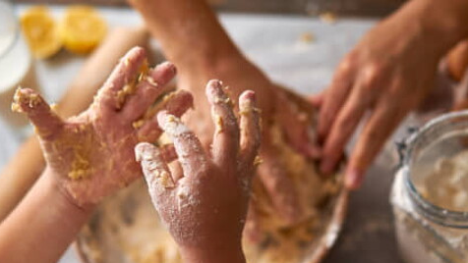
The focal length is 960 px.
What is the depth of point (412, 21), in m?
0.90
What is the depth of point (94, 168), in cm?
78.0
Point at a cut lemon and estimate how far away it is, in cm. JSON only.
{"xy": [40, 31], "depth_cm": 108.4}
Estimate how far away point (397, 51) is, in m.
0.89
